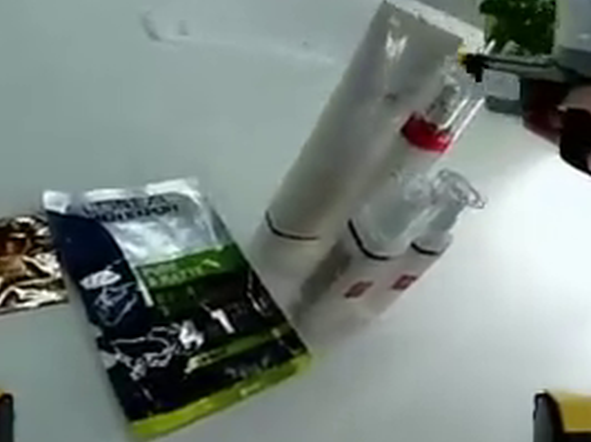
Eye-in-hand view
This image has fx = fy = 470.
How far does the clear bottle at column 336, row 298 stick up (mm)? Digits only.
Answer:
119
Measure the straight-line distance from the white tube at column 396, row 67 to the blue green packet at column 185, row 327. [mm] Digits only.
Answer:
179
